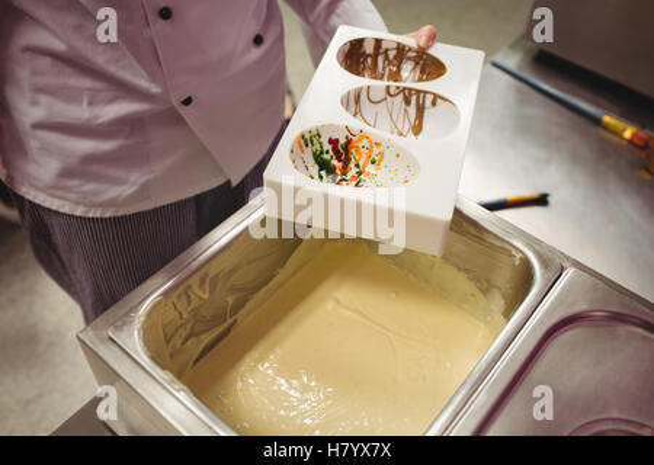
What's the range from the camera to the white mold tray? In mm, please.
677 millimetres
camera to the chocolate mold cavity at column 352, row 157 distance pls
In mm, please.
693 millimetres
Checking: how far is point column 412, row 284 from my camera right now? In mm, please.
818 millimetres
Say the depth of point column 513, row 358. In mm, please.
646 millimetres
